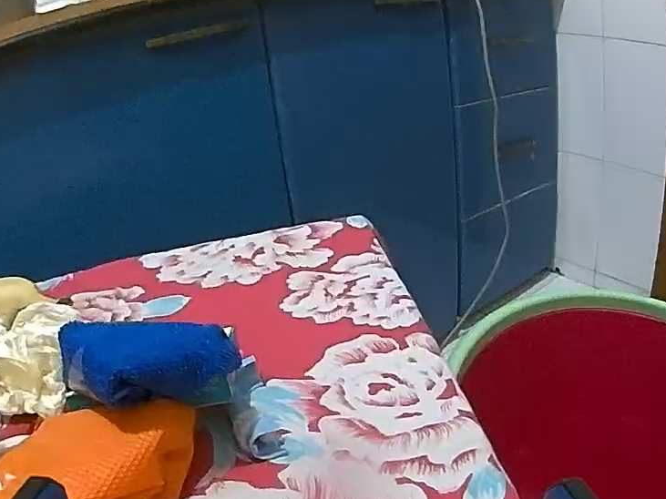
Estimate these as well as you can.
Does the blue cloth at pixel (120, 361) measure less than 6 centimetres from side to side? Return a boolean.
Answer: True
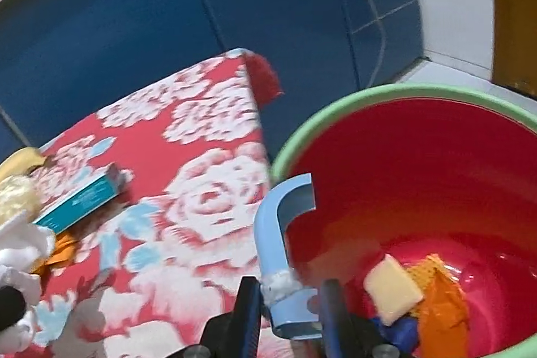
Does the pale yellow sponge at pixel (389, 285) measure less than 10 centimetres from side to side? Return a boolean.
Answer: True
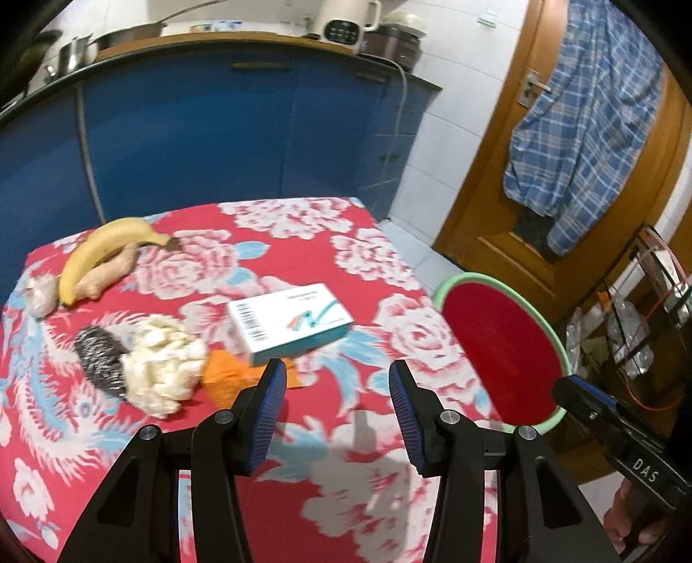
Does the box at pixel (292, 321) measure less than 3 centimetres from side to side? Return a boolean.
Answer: False
